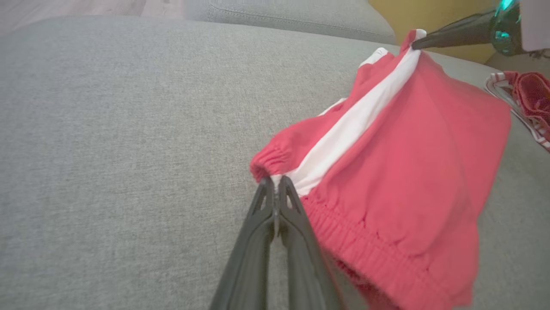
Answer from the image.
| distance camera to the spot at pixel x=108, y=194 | 12 cm |
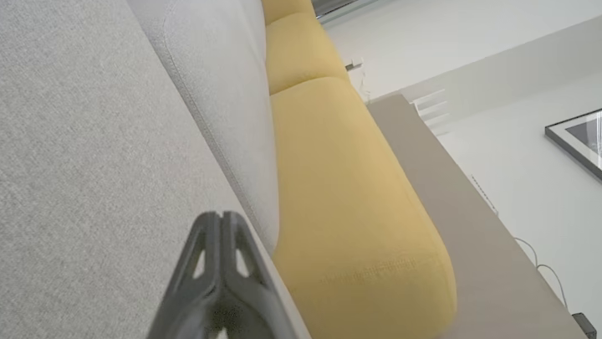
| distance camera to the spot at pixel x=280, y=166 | 128 cm |
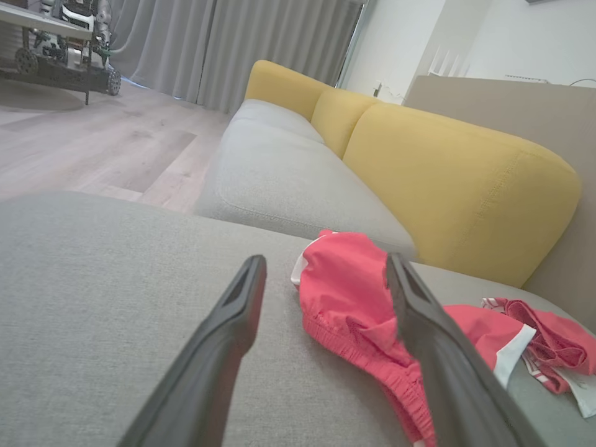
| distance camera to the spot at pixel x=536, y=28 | 131 cm |
